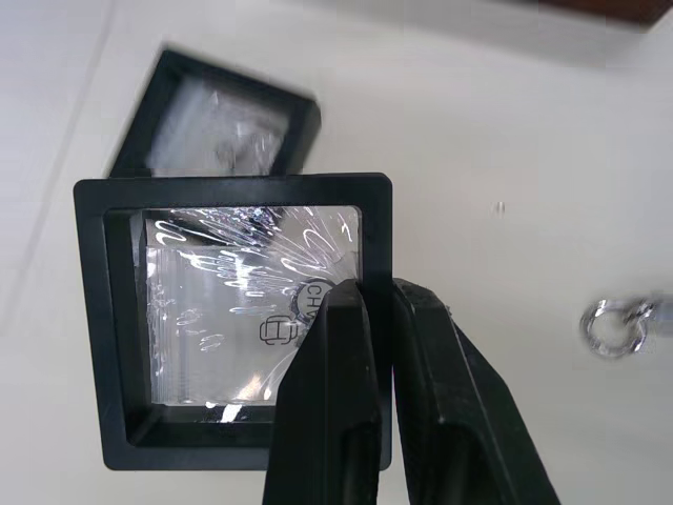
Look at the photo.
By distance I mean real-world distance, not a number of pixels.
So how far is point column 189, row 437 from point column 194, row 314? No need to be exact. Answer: 0.03m
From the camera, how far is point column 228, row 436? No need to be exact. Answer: 0.10m
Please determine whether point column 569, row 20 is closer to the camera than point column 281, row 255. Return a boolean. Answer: false
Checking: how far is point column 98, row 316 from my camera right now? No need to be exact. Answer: 0.09m
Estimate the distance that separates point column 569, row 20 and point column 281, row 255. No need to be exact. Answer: 0.15m
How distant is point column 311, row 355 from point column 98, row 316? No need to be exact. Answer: 0.05m
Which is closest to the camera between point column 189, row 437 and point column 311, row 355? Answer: point column 311, row 355
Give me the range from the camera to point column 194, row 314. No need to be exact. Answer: 0.10m
